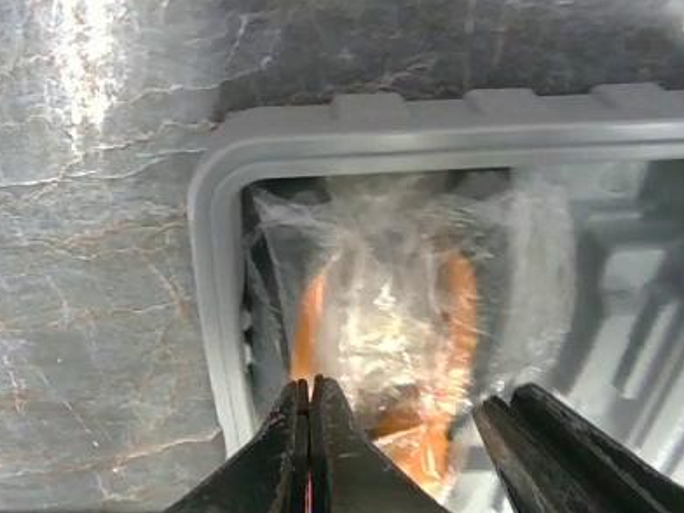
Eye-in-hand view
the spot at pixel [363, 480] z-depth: 87 millimetres
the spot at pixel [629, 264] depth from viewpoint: 160 millimetres
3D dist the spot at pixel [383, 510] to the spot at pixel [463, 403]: 92 millimetres
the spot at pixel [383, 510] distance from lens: 78 millimetres
